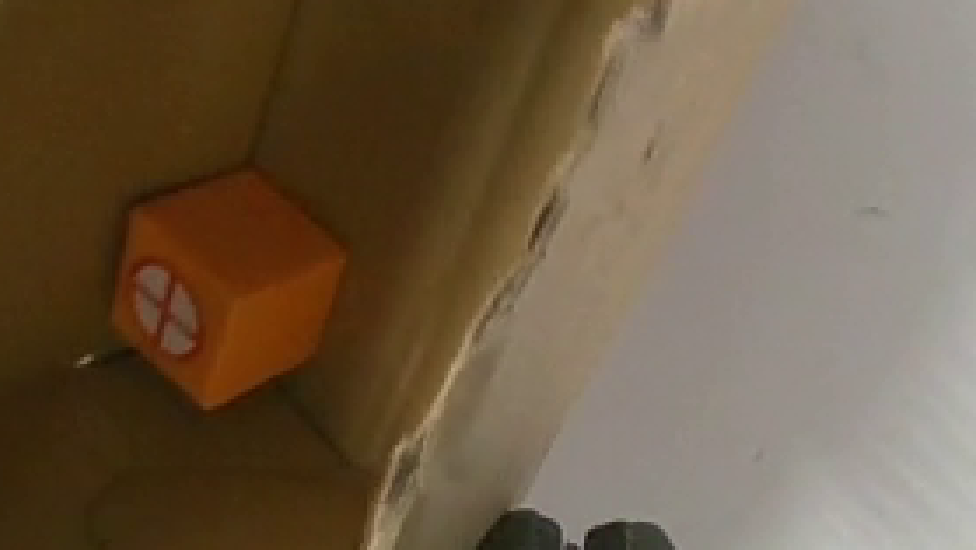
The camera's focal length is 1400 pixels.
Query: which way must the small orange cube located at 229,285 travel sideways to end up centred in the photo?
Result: right
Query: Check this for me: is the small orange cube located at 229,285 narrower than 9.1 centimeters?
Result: yep
